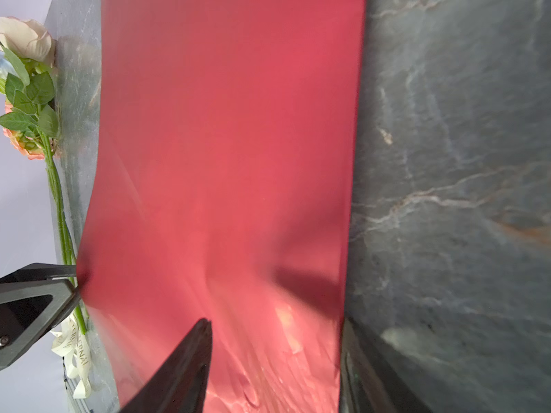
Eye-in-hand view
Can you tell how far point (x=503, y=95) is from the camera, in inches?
I'd say 2.4in.

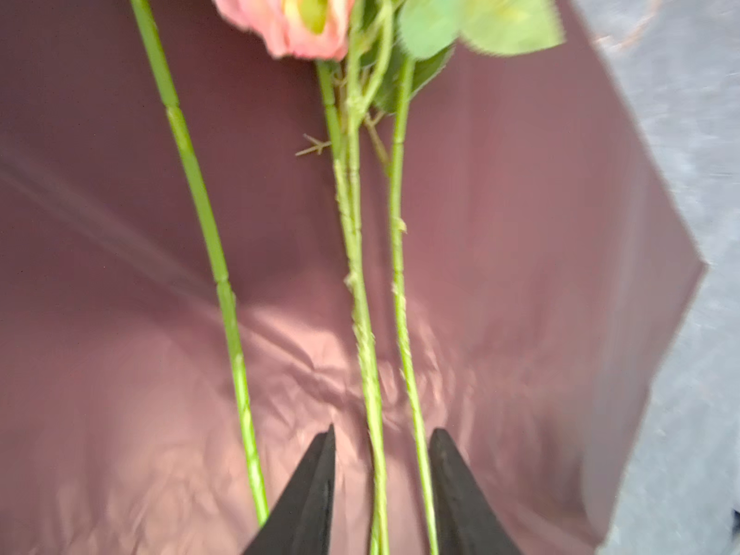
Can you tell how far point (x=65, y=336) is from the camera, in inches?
I'd say 4.6in.

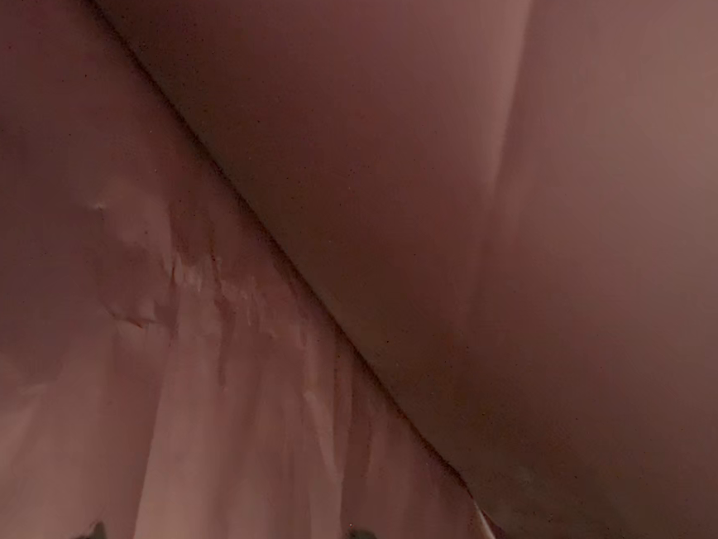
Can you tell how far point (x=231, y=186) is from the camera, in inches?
I'd say 9.6in.

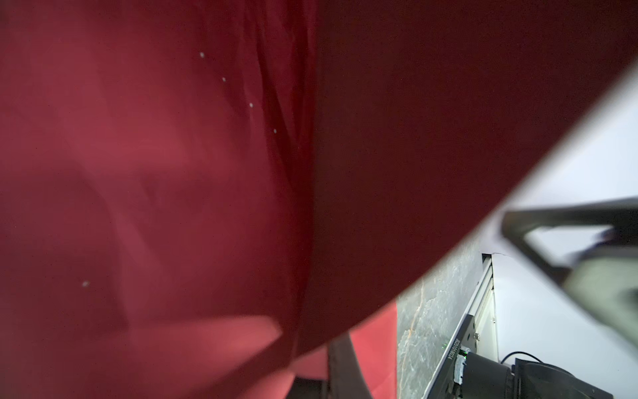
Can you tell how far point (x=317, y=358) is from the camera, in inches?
I'd say 2.7in.

